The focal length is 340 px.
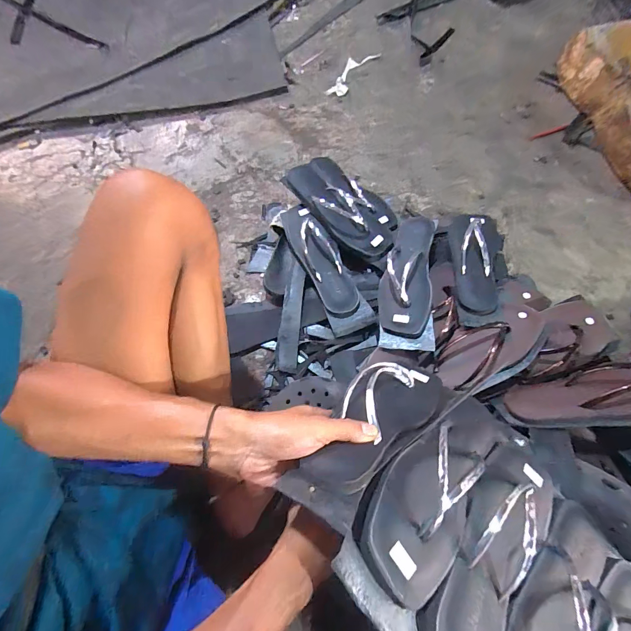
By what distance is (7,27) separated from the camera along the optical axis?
0.838 meters

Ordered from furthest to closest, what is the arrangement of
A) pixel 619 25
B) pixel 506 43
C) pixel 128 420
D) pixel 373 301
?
1. pixel 506 43
2. pixel 619 25
3. pixel 373 301
4. pixel 128 420

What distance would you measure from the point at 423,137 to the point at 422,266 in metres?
0.354

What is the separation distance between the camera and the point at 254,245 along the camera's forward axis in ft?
2.210

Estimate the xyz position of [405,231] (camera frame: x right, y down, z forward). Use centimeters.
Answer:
(16.9, -15.8, 63.2)

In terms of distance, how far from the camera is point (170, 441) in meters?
0.292

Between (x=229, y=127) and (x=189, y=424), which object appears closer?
(x=189, y=424)

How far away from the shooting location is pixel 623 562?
14.54 inches

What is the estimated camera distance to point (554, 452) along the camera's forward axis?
17.02 inches

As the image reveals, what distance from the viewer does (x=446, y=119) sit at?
0.750 metres

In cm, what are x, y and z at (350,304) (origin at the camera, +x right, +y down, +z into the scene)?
(6.2, -2.0, 59.3)

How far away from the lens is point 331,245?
2.030 feet

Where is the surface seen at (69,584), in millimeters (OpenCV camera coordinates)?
(-198, 216, 267)

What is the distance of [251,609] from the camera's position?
26.4 centimetres

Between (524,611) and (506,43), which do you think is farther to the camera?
(506,43)

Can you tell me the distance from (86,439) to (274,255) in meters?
0.443

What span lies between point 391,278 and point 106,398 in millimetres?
432

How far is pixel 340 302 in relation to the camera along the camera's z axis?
0.600m

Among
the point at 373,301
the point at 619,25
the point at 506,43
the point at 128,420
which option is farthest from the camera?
the point at 506,43

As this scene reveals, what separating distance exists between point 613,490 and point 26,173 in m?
1.123

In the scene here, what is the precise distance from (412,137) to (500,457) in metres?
0.657

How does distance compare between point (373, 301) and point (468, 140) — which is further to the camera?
point (468, 140)

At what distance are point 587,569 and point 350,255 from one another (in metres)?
0.506
